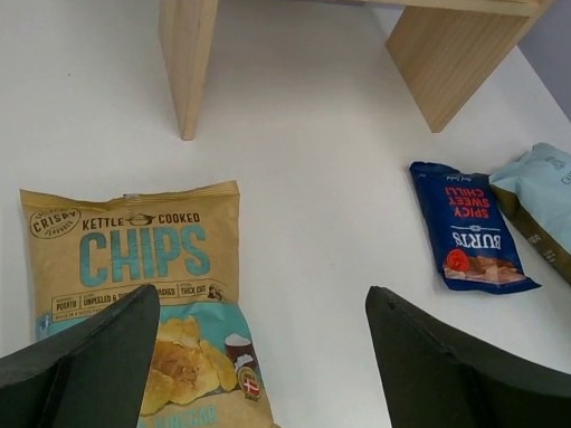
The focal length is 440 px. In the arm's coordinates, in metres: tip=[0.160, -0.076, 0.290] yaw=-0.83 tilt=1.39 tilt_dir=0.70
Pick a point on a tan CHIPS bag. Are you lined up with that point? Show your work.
Tan CHIPS bag: at (207, 417)
Where the gripper would land if lowered vertically: (197, 402)
Gap right in the picture ≈ 0.009 m
Gap up in the picture ≈ -0.010 m
Picture right, in the arm's axes = (cos(yaw), sin(yaw)) = (cos(-0.83), sin(-0.83)) = (0.675, -0.738)
Picture up, in the arm's axes = (-sin(yaw), cos(yaw)) = (0.738, 0.675)
Move = gap right × picture right + gap up × picture up = 0.009 × (0.675, -0.738) + (-0.010) × (0.738, 0.675) = (-0.001, -0.013) m
New position = tip + move = (0.160, -0.076) + (-0.001, -0.013) = (0.159, -0.089) m
Length of the move = √((-0.001)² + (-0.013)²) = 0.013 m
Lined up (within 0.02 m)? 0.013 < 0.02, so yes
